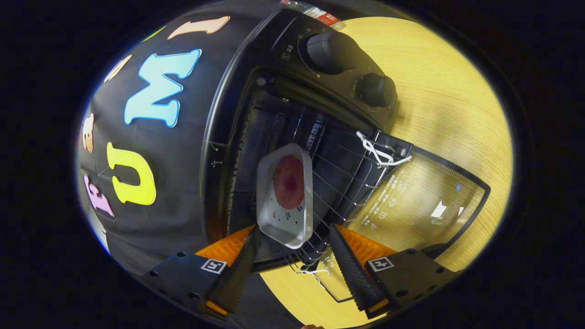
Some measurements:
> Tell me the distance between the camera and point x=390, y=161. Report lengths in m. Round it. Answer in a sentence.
From the lens, point x=390, y=161 is about 0.11 m away.
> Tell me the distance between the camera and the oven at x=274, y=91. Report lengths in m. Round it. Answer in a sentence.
From the lens, the oven at x=274, y=91 is about 0.07 m away.
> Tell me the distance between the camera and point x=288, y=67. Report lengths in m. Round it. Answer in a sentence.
From the lens, point x=288, y=67 is about 0.06 m away.
